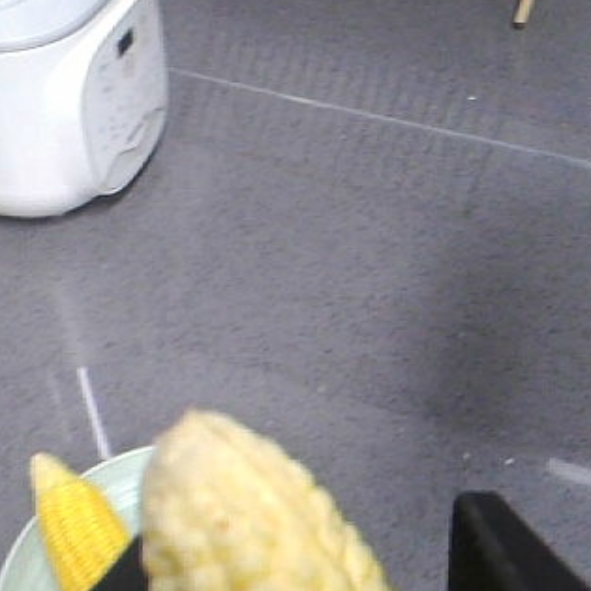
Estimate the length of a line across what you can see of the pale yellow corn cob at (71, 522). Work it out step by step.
Actual span ≈ 3.9 cm
Edges: (42, 532), (112, 509)
Span in the image = sqrt((112 - 42)^2 + (532 - 509)^2) = 74 px
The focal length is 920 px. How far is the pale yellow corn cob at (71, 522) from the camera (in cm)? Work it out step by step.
Depth = focal length * actual span / span in the image = 920 * 3.9 / 74 = 48.5 cm
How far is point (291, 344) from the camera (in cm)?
68.3
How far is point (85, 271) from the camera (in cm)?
72.3
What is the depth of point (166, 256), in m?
0.740
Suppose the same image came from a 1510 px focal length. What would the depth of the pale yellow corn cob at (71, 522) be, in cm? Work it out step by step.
Depth = focal length * actual span / span in the image = 1510 * 3.9 / 74 = 79.6 cm
